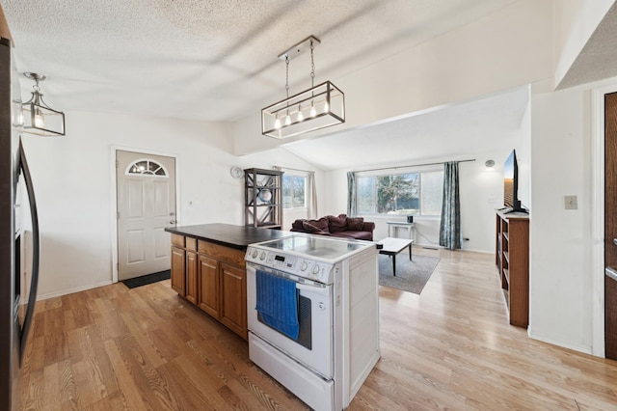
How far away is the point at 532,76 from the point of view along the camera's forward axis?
191 cm

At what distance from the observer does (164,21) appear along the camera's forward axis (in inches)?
69.8

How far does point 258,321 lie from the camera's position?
1757 millimetres

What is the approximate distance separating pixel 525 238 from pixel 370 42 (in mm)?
2350

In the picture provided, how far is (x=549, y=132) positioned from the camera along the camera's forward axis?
1.94 m

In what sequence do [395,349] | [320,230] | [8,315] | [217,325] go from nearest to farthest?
[8,315]
[395,349]
[217,325]
[320,230]

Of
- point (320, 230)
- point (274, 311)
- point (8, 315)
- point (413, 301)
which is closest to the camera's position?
point (8, 315)

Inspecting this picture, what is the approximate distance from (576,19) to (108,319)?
4471 millimetres

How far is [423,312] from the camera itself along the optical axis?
259cm

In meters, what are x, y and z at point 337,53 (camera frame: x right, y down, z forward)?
(0.29, -1.52, 2.39)

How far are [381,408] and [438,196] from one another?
17.7 feet

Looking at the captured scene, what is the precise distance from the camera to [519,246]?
7.47 feet

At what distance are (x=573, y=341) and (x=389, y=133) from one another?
3.67 metres

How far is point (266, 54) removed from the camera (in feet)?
7.61

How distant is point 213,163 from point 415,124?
12.4 ft

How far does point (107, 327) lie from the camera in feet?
7.70

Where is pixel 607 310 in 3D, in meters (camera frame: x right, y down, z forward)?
(2.24, 0.78, 1.79)

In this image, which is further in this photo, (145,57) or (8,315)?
(145,57)

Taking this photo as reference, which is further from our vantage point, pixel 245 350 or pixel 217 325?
pixel 217 325

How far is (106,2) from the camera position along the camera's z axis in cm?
156

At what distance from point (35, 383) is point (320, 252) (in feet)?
7.08

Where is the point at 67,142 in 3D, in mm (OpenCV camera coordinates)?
(-3198, -836, 3168)
